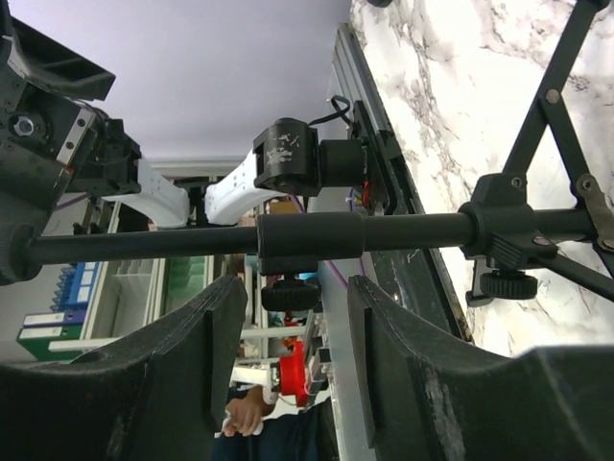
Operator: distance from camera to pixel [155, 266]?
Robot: 253.8 cm.
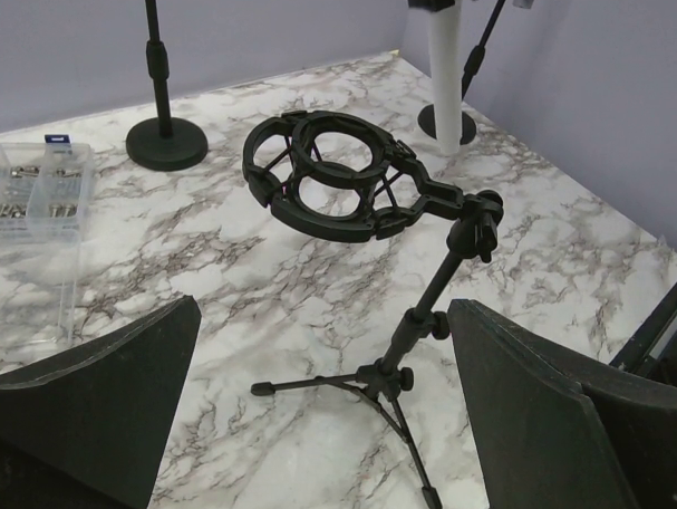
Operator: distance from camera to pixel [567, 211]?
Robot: 70.7 cm.
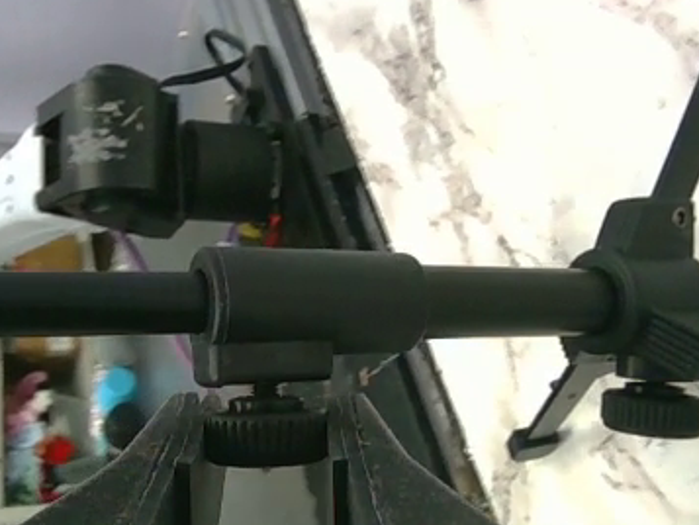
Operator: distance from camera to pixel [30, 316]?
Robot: 10.9 cm.
